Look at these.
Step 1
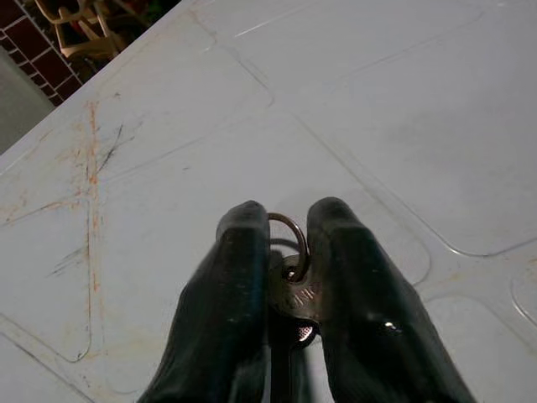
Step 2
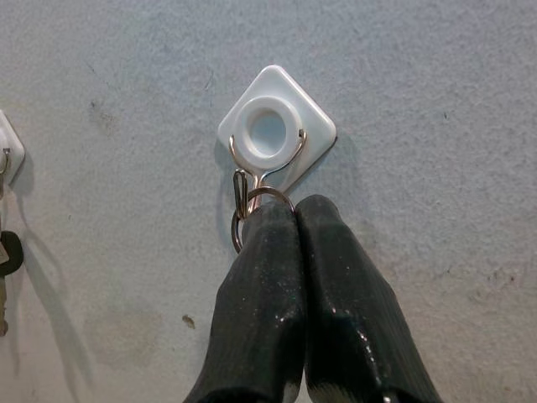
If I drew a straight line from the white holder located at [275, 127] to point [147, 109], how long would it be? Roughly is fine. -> 82 mm
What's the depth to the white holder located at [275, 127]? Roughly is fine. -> 143 mm
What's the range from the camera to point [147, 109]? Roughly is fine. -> 184 mm
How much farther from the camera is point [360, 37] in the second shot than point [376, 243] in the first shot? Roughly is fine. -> 40 mm
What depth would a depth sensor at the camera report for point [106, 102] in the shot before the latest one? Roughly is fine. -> 261 mm
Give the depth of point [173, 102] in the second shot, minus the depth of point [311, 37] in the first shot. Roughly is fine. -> -48 mm
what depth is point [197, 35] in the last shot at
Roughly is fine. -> 160 mm
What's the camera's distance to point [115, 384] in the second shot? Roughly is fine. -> 248 mm
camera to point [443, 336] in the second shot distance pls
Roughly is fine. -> 129 mm
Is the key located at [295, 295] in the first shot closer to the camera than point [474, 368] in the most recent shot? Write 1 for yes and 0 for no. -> 1
